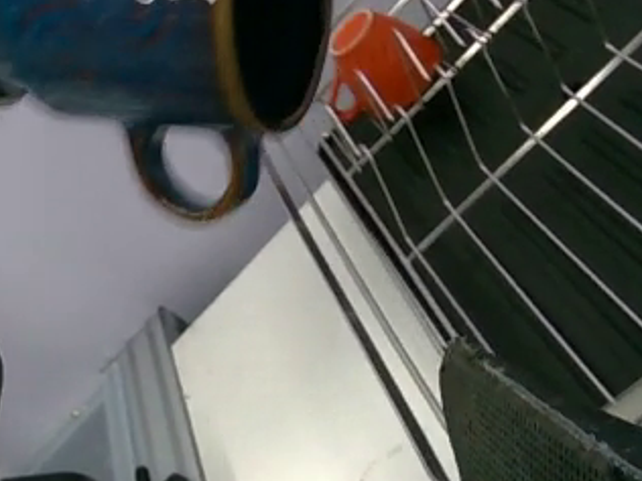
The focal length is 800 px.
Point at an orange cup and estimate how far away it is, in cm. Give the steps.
Pixel: (384, 59)
Endpoints: (386, 15), (386, 108)
Apparent size = 108 − 15 = 93 px
Actual size ≈ 6.1 cm
Distance = focal length × actual size ÷ apparent size = 800 × 6.1 ÷ 93 = 52.5 cm
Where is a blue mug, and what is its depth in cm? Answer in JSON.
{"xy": [159, 3], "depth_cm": 15.9}
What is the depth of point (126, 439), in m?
0.708
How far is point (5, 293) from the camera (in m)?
0.741
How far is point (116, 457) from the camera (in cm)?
70.8
